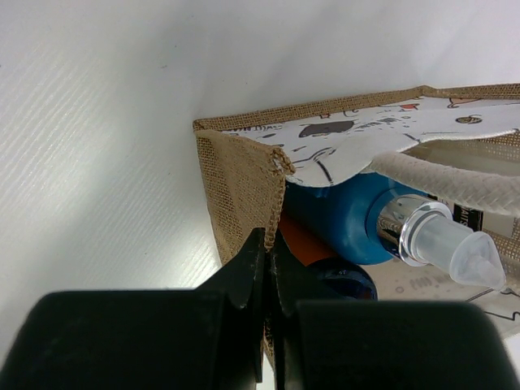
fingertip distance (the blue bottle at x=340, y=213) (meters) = 0.036
